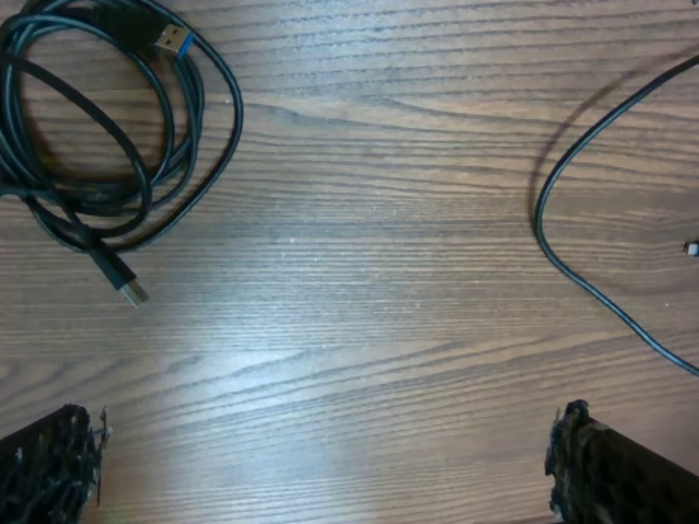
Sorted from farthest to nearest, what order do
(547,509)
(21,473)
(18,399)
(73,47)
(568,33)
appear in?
(547,509) → (18,399) → (568,33) → (73,47) → (21,473)

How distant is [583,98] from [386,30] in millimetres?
128

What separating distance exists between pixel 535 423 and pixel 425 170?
237mm

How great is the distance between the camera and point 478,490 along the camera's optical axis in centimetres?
42.0

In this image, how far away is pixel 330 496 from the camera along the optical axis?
1.281 feet

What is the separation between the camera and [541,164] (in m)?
0.31

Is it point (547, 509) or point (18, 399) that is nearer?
point (18, 399)

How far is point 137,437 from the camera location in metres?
0.33

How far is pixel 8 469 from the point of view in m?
0.07

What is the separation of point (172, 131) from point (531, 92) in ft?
0.67

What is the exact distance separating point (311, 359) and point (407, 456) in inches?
4.97

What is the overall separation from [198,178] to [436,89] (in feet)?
0.47

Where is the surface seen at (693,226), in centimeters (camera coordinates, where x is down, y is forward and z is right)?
(-2.5, 35.0, 24.1)

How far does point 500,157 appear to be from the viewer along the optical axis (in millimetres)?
301

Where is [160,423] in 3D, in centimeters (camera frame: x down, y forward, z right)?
(11.2, 33.3, -13.1)

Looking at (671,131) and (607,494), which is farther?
(671,131)

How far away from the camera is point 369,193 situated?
0.967ft

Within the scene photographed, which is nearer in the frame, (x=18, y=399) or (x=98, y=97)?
(x=98, y=97)

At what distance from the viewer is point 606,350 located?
0.38m

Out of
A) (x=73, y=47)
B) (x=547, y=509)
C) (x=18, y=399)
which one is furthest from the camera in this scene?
(x=547, y=509)

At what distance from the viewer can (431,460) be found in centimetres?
39.5

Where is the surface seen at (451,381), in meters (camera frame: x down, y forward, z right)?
(0.089, 0.366, 0.075)
